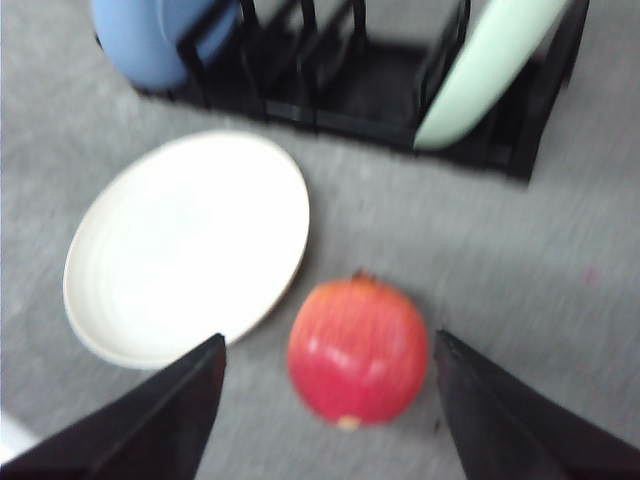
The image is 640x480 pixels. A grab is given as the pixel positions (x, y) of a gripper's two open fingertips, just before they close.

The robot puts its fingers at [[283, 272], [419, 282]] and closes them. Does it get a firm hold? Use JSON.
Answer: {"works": false, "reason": "slips"}

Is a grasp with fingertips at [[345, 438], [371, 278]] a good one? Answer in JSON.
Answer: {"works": true}

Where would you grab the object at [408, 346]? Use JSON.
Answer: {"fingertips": [[292, 405], [423, 302]]}

